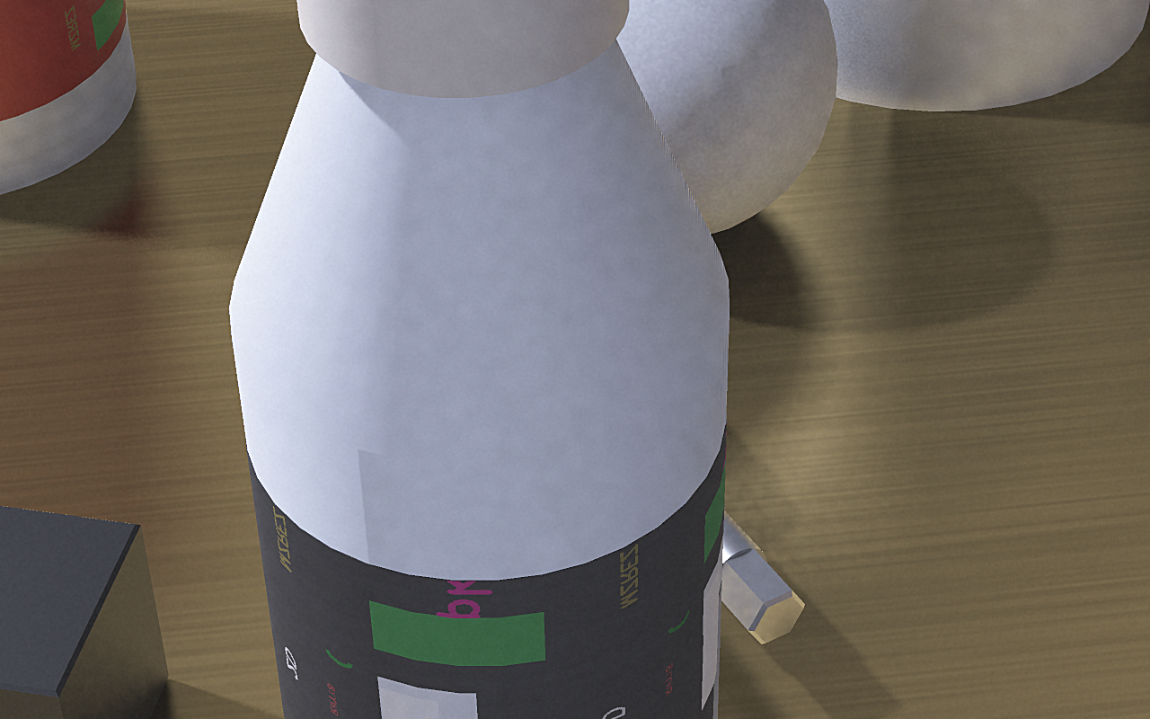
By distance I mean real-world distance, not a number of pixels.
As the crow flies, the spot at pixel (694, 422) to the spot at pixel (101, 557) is one hundred fifteen millimetres.
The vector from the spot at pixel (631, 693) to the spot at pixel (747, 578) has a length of eighty-seven millimetres.
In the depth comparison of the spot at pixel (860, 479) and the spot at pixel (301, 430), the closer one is the spot at pixel (301, 430).
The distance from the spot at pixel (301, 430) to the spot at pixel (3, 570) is one hundred six millimetres.
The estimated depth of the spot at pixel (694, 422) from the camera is two hundred forty millimetres.
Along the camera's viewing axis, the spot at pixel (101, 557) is three hundred twenty-six millimetres out.
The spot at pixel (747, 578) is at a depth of three hundred forty millimetres.
